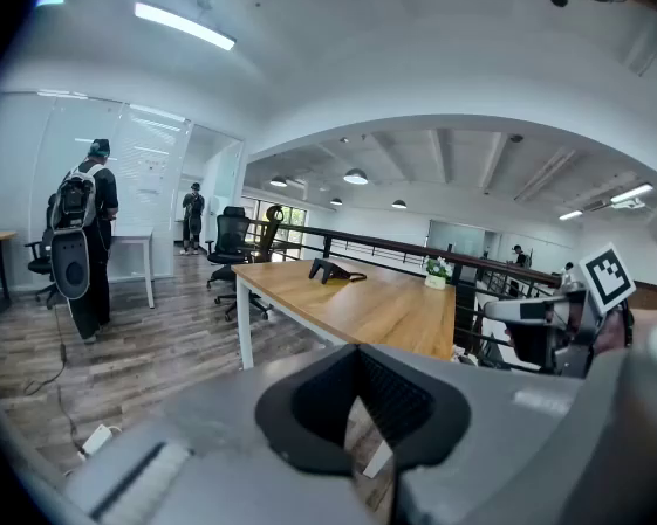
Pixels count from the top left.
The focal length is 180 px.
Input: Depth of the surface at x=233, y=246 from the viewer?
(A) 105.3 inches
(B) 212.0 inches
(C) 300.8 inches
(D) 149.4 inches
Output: A
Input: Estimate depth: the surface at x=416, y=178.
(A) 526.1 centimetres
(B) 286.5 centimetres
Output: A
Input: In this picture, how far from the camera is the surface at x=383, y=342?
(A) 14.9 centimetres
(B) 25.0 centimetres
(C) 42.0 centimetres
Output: C
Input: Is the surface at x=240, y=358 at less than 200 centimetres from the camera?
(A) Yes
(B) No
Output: A
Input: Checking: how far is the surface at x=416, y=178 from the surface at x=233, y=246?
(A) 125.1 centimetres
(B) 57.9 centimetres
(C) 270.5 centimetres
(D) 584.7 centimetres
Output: D
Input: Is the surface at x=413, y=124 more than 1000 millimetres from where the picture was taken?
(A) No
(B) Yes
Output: B
